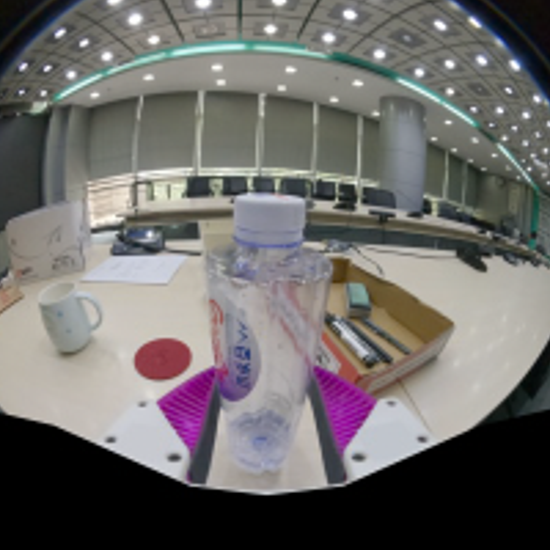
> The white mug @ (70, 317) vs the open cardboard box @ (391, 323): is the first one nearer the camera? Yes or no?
yes
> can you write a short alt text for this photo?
a gripper with purple ridged fingers around a clear bottle on a meeting room table.
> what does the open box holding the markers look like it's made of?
it looks like it's made of cardboard.
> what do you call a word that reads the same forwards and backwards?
a palindrome
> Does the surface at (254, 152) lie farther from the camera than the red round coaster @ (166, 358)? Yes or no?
yes
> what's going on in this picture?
a gripper is positioned around a clear plastic bottle on a pale table, with a mug, a red round coaster and a box of markers nearby and rows of chairs in the background.
